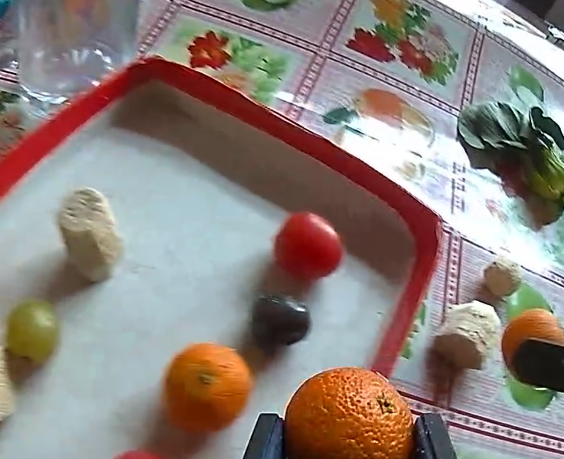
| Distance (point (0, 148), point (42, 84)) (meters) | 0.044 |
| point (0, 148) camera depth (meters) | 0.244 |
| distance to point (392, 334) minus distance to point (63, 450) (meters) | 0.051 |
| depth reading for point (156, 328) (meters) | 0.203 |
